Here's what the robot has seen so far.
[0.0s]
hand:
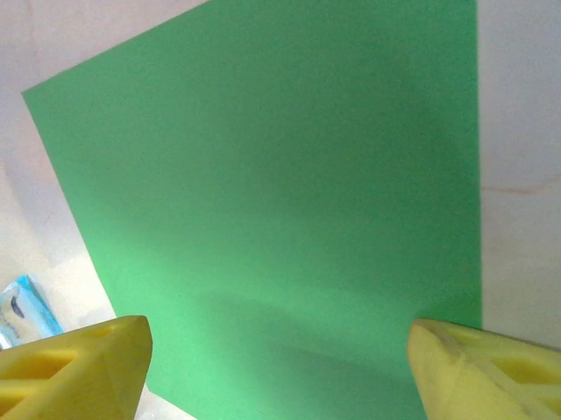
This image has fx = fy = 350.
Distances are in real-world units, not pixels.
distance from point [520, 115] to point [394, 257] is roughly 4.1 cm
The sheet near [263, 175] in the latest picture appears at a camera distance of 10.0 cm.
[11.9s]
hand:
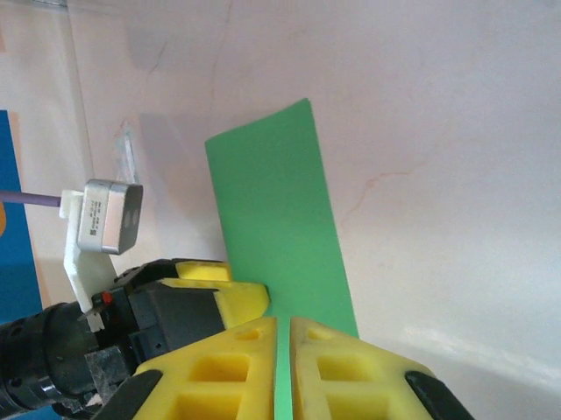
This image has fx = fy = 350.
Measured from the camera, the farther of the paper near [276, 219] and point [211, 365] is the paper near [276, 219].
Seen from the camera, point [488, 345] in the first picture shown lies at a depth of 7.4 cm.
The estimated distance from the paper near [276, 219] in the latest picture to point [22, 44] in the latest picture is 77.6 cm.
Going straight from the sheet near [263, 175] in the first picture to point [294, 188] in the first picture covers 1.1 cm.
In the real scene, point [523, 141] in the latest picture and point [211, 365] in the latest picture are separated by 11.6 cm, point to point.
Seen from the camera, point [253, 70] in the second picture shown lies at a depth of 22.3 cm.
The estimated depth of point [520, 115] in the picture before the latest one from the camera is 6.0 cm.
